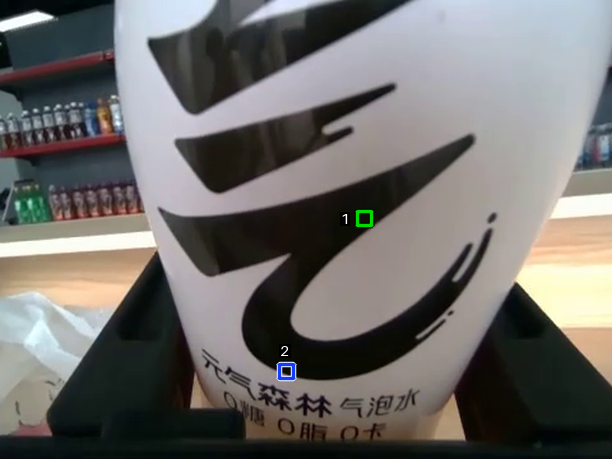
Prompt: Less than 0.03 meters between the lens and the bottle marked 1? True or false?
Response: False

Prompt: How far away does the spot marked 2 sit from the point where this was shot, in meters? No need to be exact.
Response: 0.07 meters

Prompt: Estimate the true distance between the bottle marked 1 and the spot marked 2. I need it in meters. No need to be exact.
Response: 0.03 meters

